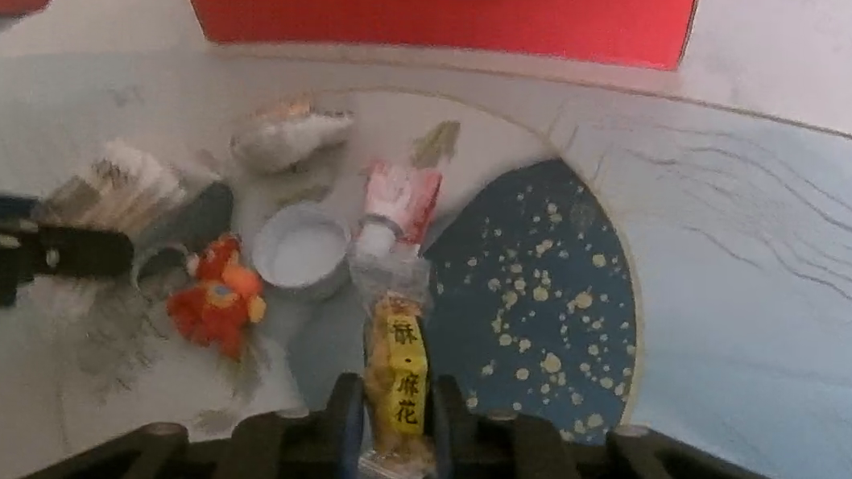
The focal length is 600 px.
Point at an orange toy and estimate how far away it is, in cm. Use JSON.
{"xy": [217, 310], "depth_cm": 21.7}
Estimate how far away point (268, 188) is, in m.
0.270
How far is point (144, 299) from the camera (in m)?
0.242
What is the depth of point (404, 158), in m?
0.270
